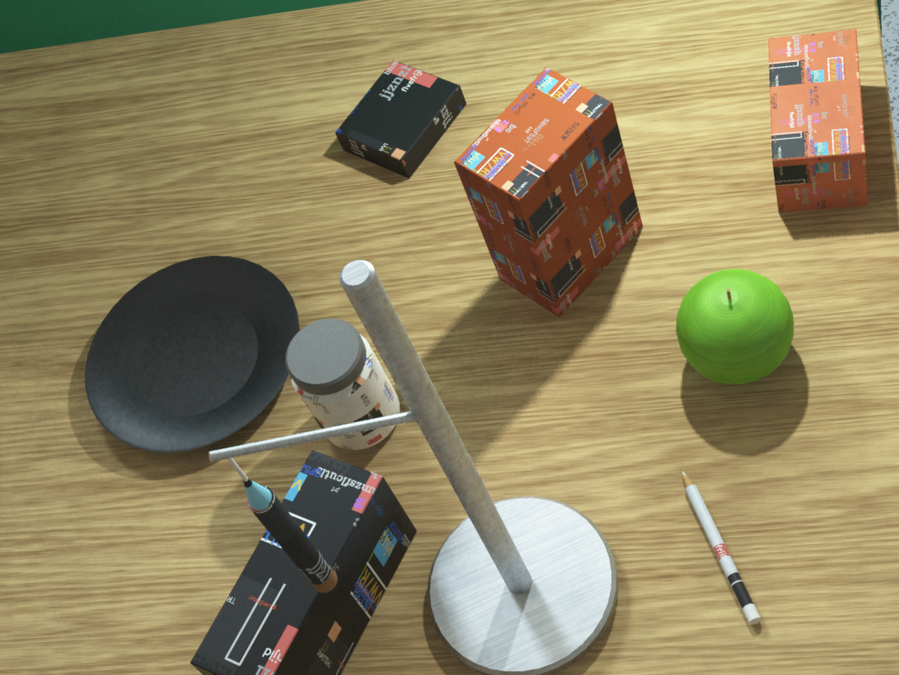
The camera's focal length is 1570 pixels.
The surface at (214, 376): how much farther than the surface at (253, 582)?
Options: 43.0 centimeters | 20.9 centimeters
20.9 centimeters
At what distance from the camera does the box at (551, 190) appear?
Options: 500.0 centimeters | 1055.3 centimeters | 112.2 centimeters | 236.9 centimeters
112.2 centimeters
Measure the marker at (290, 536) to the surface at (253, 582), straight line.
Options: 28.4 centimeters | 14.4 centimeters
14.4 centimeters
Say which is more distant from the camera: the marker at (290, 536) or the plate at (191, 354).
Options: the marker | the plate
the plate
Which sits closer to the camera, the surface at (19, 105) or the surface at (443, 606), in this frame?
Options: the surface at (19, 105) | the surface at (443, 606)
the surface at (443, 606)
Is the surface at (610, 172) nearer to the camera than the surface at (64, 123), or the other way round?
Options: the surface at (64, 123) | the surface at (610, 172)
the surface at (610, 172)
Give me the depth of the surface at (796, 134).
Options: 26.7 centimeters | 43.8 centimeters | 117.8 centimeters | 71.8 centimeters
117.8 centimeters
